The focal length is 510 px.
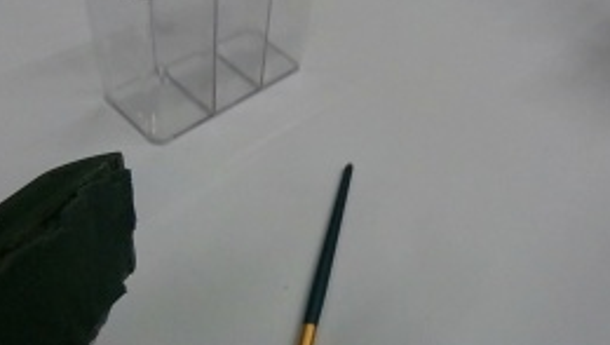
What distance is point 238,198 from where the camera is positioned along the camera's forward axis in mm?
295

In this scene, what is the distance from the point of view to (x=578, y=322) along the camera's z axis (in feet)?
0.897

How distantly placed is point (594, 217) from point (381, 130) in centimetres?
15.2

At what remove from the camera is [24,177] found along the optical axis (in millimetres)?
284

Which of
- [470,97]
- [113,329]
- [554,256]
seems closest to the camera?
[113,329]

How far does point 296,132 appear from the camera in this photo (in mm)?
334

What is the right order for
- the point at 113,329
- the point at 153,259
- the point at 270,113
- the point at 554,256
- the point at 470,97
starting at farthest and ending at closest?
the point at 470,97 > the point at 270,113 > the point at 554,256 > the point at 153,259 > the point at 113,329

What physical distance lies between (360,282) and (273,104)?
0.458ft

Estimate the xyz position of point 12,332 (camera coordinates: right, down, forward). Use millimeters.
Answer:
(-34, 19, 63)

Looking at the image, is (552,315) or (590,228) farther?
(590,228)

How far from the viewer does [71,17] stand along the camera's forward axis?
0.376 meters

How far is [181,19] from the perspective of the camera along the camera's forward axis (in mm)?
259

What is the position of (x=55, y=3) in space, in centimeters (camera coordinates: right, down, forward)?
(-18.5, -12.6, 38.3)

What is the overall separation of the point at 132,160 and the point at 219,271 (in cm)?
8.9

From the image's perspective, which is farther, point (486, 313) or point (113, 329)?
point (486, 313)

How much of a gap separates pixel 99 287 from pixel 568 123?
38.7cm

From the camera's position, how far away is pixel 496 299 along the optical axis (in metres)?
0.276

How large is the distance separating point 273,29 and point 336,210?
0.121 metres

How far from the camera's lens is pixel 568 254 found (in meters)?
0.302

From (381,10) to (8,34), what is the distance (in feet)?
0.944

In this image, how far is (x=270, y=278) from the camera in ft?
0.873

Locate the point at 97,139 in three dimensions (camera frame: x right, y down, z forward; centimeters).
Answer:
(-12.2, -2.0, 30.8)
